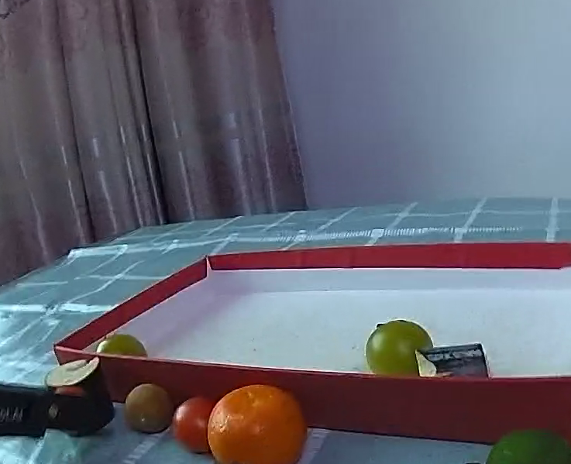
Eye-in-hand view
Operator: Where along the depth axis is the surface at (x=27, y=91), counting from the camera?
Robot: Somewhere near 108.6 cm.
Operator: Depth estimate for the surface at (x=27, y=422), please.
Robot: Close to 17.7 cm.
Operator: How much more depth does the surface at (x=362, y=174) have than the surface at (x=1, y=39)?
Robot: About 39.2 cm.
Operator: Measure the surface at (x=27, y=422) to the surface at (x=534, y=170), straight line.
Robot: Straight line: 115.9 cm.
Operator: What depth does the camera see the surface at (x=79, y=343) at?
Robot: Roughly 37.1 cm.
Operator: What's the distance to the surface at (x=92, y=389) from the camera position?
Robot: Close to 30.3 cm.
